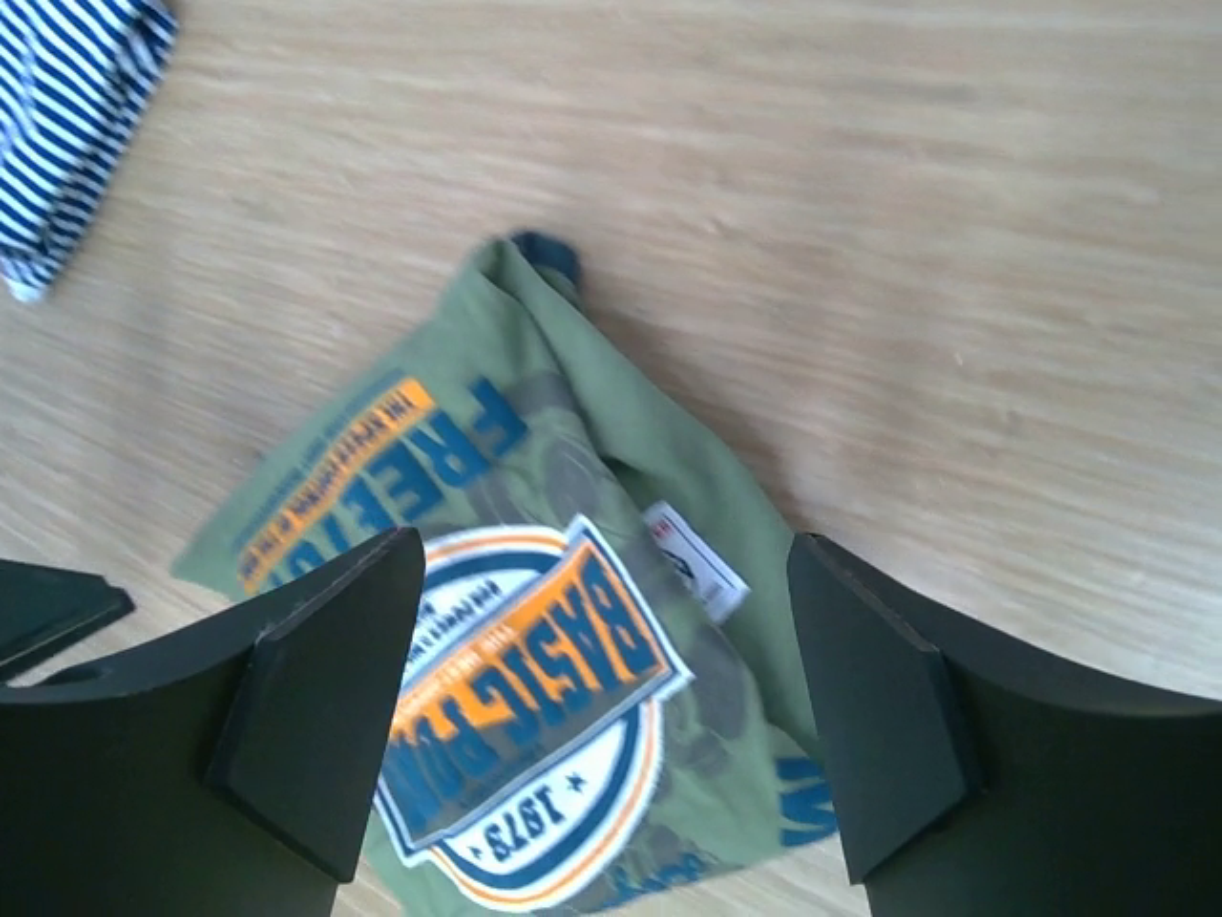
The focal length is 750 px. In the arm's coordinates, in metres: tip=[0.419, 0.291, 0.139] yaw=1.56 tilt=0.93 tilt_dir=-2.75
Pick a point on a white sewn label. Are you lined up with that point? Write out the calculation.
White sewn label: pixel (715, 583)
Going straight down, the gripper lands at: (737, 507)
Error right in the image ≈ -0.009 m
Error up in the image ≈ -0.025 m
Image right, in the arm's axes = (cos(yaw), sin(yaw)) = (cos(1.56), sin(1.56)) = (0.011, 1.000)
Image up, in the arm's axes = (-sin(yaw), cos(yaw)) = (-1.000, 0.011)
Move = error right · image right + error up · image up = -0.009 · (0.011, 1.000) + (-0.025) · (-1.000, 0.011) = (0.025, -0.009) m
Target = tip + move = (0.419, 0.291) + (0.025, -0.009) = (0.444, 0.282) m
Distance to move = √(0.025² + (-0.009)²) = 0.027 m
Lined up (within 0.02 m)? 0.027 ≥ 0.02, so no
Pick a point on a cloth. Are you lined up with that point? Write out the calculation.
Cloth: pixel (604, 744)
Going straight down, the gripper lands at: (737, 507)
Error right in the image ≈ -0.043 m
Error up in the image ≈ -0.080 m
Image right, in the arm's axes = (cos(yaw), sin(yaw)) = (cos(1.56), sin(1.56)) = (0.011, 1.000)
Image up, in the arm's axes = (-sin(yaw), cos(yaw)) = (-1.000, 0.011)
Move = error right · image right + error up · image up = -0.043 · (0.011, 1.000) + (-0.080) · (-1.000, 0.011) = (0.080, -0.044) m
Target = tip + move = (0.419, 0.291) + (0.080, -0.044) = (0.499, 0.247) m
Distance to move = √(0.080² + (-0.044)²) = 0.091 m
Lined up (within 0.02 m)? 0.091 ≥ 0.02, so no
